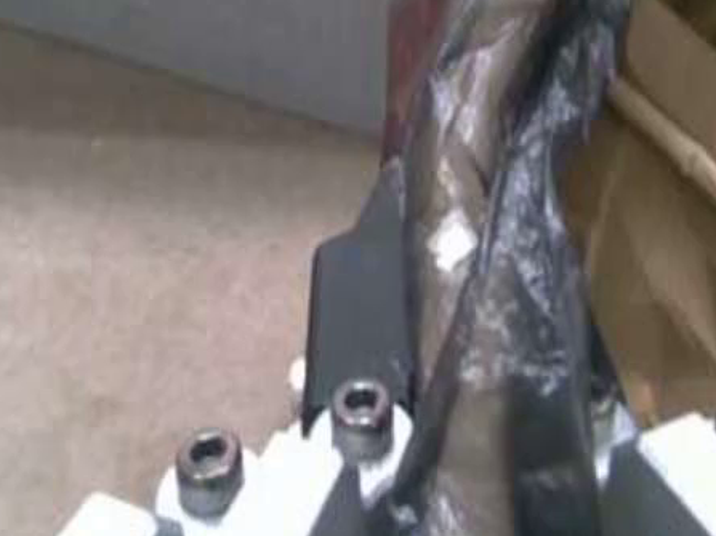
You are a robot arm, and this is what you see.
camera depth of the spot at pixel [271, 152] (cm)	68.7
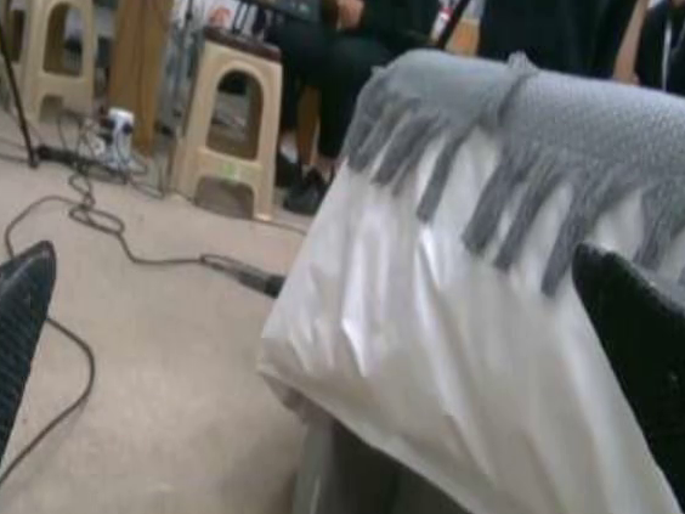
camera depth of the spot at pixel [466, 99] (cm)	61.4
